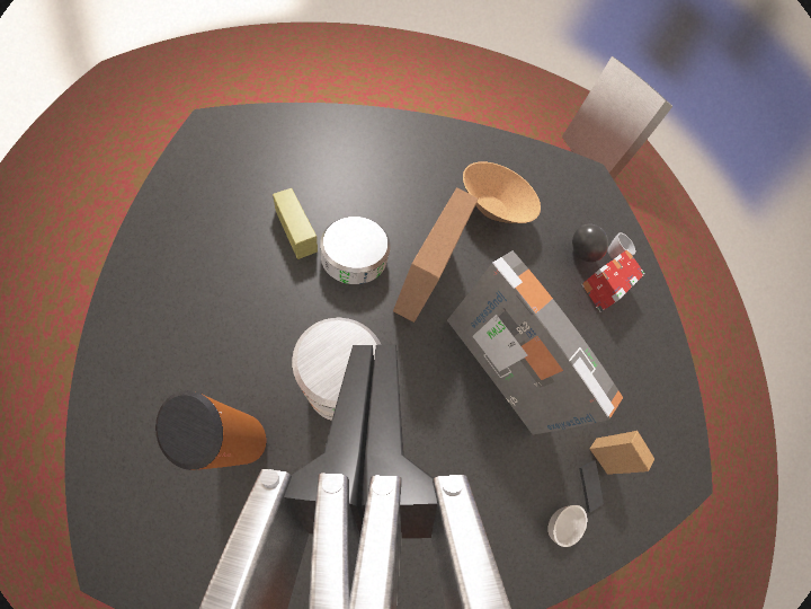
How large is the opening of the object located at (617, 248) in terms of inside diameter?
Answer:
1.9 inches
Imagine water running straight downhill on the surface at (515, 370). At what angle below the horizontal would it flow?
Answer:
90 degrees
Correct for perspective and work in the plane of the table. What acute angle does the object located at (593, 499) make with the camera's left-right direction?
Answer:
79 degrees
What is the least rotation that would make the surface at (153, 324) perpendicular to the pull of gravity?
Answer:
0 degrees
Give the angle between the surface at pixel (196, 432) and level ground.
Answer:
0 degrees
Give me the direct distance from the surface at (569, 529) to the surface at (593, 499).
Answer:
2.1 inches
